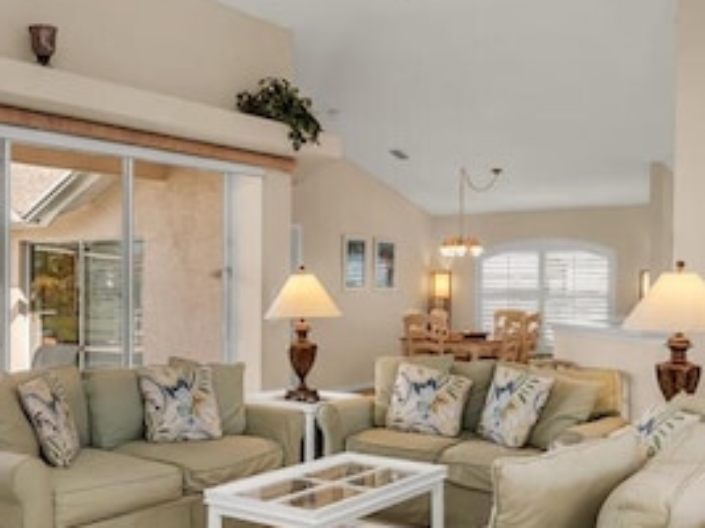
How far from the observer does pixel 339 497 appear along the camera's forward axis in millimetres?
3996

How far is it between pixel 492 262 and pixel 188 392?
8862mm

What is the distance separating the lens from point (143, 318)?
22.0 ft

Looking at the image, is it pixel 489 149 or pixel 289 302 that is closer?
pixel 289 302

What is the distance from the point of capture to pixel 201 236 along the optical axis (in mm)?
7438

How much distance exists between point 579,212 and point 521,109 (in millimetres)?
3571

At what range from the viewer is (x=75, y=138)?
5.96m

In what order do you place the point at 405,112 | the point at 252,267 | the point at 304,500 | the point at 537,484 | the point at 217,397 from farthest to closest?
the point at 405,112
the point at 252,267
the point at 217,397
the point at 304,500
the point at 537,484

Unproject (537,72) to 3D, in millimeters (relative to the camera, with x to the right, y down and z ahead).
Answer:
(1585, -1684, 8538)

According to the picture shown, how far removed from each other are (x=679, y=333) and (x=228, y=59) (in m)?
3.97

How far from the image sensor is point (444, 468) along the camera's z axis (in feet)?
15.0

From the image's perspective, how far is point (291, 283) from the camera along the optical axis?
575cm

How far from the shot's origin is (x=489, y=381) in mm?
5455

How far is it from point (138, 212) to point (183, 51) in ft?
4.08

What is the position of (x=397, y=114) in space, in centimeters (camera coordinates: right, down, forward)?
(43, -156, 993)

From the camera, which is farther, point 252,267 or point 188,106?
point 252,267

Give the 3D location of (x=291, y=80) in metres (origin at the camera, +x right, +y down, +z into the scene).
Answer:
(-0.57, -1.62, 8.22)

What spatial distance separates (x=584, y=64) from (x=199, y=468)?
545 centimetres

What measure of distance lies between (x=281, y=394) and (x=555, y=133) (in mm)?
5181

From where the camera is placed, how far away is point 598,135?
9.84m

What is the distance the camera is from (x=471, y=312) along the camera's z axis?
13311 millimetres

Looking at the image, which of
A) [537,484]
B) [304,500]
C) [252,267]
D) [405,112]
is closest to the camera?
[537,484]

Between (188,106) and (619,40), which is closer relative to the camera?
(188,106)
